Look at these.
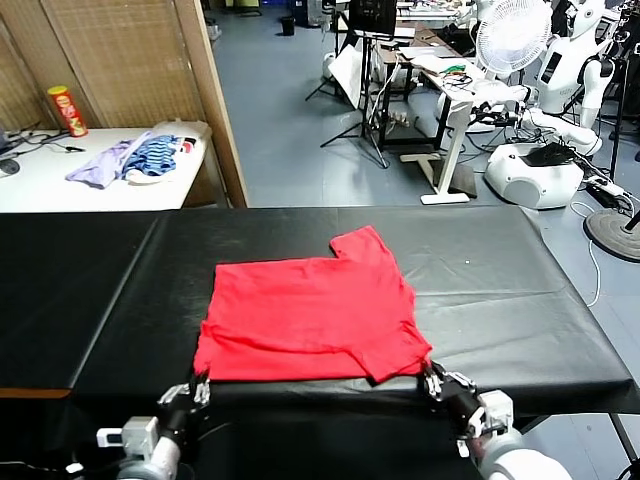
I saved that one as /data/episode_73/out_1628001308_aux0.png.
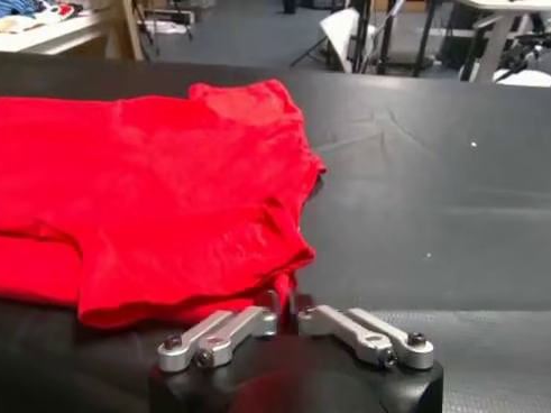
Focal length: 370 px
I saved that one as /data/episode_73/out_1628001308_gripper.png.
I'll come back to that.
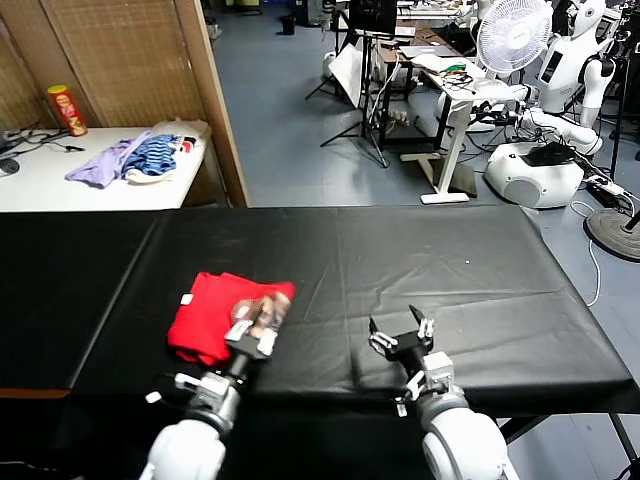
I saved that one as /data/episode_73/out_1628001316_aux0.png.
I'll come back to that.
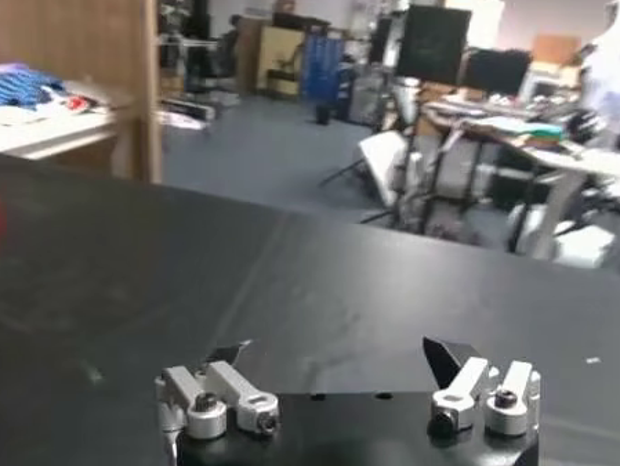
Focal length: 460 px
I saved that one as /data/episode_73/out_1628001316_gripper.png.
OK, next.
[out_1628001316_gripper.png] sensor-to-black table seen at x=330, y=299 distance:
46.8 centimetres
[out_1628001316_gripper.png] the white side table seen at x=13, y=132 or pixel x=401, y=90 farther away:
pixel x=401, y=90
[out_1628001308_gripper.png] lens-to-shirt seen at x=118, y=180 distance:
33.1 centimetres
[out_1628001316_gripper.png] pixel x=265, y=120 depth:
543.3 centimetres
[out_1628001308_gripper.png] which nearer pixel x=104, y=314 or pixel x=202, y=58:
pixel x=104, y=314
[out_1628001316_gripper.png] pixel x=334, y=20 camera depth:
696.5 centimetres
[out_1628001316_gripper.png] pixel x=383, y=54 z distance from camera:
288.5 centimetres
